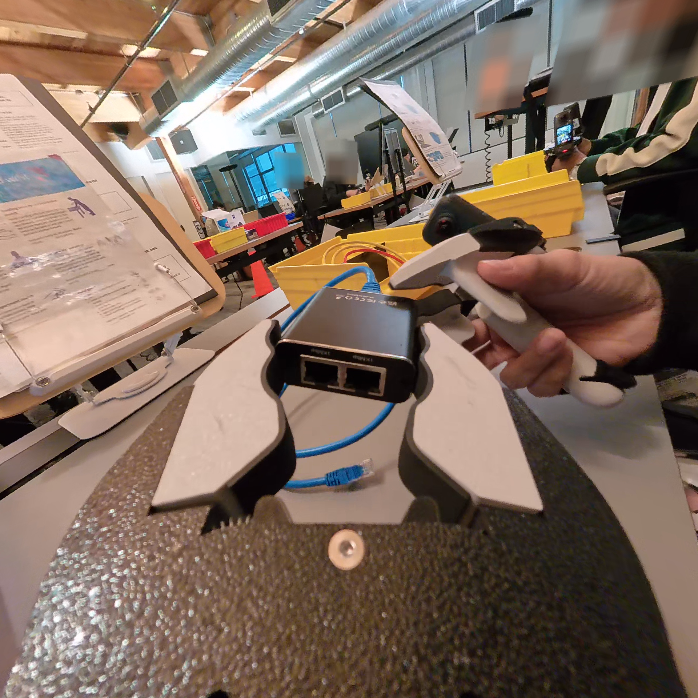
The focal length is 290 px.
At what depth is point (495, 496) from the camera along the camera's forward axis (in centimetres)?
6.1

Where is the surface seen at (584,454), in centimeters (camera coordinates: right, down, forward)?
(16.1, 7.2, 20.1)

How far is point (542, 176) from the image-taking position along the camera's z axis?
28.04 inches

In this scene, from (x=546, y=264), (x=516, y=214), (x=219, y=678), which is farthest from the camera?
(x=516, y=214)

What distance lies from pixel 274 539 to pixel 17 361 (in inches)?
18.16

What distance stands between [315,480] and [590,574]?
204 millimetres

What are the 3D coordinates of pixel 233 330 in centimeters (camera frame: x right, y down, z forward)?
(-25.7, -4.1, 64.9)

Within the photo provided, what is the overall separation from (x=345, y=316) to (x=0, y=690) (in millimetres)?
307

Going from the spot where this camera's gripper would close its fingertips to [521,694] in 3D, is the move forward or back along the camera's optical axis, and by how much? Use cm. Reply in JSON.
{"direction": "back", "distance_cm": 10.7}

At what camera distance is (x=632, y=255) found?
186mm

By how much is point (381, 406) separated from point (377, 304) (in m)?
0.19

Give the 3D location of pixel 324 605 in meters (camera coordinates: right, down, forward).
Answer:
(-0.004, 0.038, 0.043)

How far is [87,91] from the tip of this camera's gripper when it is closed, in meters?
7.16

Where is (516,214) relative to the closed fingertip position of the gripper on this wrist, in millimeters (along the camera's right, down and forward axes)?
(345, -266, 459)

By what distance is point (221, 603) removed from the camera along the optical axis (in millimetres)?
43

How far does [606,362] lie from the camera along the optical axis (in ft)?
0.60

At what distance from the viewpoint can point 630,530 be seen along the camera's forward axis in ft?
0.52

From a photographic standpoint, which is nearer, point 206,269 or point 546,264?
point 546,264

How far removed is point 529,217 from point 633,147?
1.427 ft

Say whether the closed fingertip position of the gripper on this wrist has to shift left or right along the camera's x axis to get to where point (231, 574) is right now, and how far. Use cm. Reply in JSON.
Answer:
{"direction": "left", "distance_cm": 1.8}

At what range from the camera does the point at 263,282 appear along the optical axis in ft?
11.78

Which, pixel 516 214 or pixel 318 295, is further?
pixel 516 214

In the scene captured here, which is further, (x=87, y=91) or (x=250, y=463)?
(x=87, y=91)

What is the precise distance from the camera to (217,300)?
49.5cm

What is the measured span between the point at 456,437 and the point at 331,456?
0.21 m

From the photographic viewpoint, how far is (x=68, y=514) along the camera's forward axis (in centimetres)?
29.2

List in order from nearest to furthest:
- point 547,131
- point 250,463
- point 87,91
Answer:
point 250,463 → point 547,131 → point 87,91
